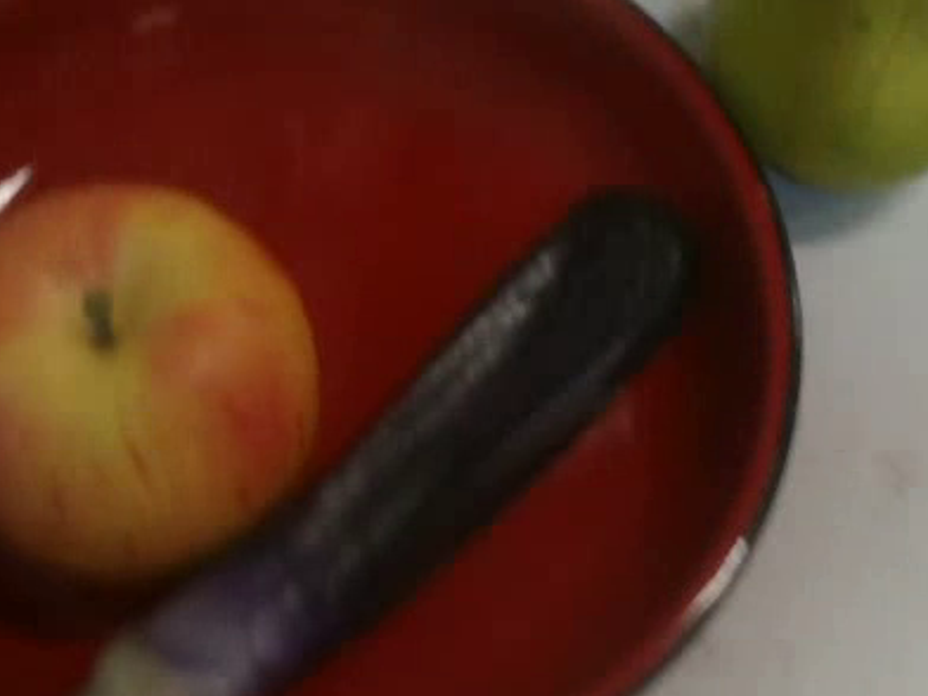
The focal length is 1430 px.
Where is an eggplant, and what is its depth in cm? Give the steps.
Pixel: (396, 491)
Edges: (335, 472), (429, 572)
Span in pixels = √((429 - 335)² + (572 - 472)²) = 137 px
Actual span ≈ 3.2 cm
Distance = focal length · actual span / span in pixels = 1430 · 3.2 / 137 = 33.4 cm
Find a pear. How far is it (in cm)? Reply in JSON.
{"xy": [865, 58], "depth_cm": 33.8}
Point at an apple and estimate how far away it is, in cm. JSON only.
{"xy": [124, 413], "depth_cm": 28.6}
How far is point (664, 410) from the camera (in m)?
0.364
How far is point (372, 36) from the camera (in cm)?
39.4
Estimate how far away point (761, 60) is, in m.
0.355
